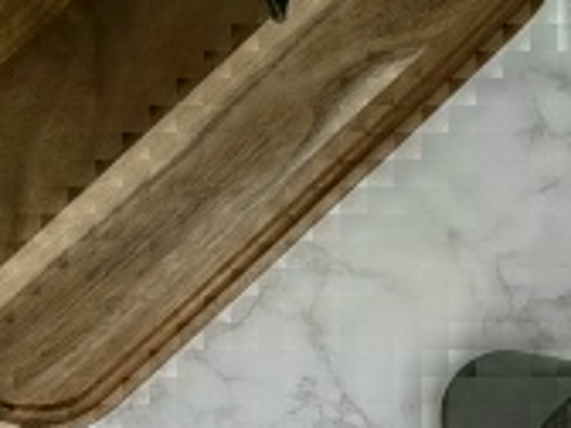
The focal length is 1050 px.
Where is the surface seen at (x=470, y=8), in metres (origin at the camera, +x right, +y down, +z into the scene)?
(0.092, -0.103, 0.528)

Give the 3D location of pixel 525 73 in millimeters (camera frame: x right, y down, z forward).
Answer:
(122, -72, 544)

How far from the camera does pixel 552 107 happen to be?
0.545 meters

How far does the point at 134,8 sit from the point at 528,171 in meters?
0.216

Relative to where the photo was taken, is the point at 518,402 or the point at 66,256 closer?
the point at 518,402

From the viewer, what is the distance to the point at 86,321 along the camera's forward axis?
0.512 metres

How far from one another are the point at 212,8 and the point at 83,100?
0.257 feet

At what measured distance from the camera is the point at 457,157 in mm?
541

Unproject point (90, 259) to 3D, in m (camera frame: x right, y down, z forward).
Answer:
(-0.096, 0.023, 0.511)

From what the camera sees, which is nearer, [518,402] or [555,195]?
[518,402]

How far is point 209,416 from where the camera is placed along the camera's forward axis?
1.742ft

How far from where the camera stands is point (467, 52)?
52.9cm

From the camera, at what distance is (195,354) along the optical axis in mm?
530

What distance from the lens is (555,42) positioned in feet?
1.788

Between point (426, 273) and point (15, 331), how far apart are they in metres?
0.208

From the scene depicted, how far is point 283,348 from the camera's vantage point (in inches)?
21.01

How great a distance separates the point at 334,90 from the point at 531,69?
105 mm

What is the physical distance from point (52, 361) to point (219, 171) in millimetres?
124

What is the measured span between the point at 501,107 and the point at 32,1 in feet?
0.794

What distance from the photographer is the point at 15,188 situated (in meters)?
0.508
